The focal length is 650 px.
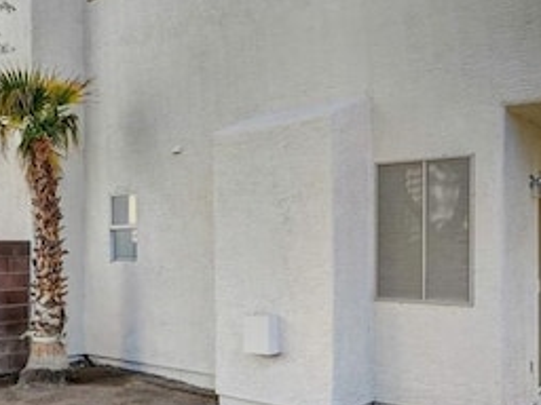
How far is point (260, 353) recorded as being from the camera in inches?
288

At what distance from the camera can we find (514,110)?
6.63 meters

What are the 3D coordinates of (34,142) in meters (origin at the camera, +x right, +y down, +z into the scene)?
(-3.36, -0.83, 9.80)

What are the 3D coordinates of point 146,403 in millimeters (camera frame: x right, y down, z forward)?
(-1611, 2696, 8644)

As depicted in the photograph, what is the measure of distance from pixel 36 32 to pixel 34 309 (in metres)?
4.59

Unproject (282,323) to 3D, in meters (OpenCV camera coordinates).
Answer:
(0.15, 1.38, 7.27)

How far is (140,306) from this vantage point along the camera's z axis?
10330 millimetres

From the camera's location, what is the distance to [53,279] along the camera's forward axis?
992cm

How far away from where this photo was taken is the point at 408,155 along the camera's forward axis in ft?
23.6

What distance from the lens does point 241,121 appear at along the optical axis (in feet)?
29.2

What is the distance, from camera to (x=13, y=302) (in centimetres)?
1102

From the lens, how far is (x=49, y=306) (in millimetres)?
9898

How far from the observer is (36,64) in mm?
11250
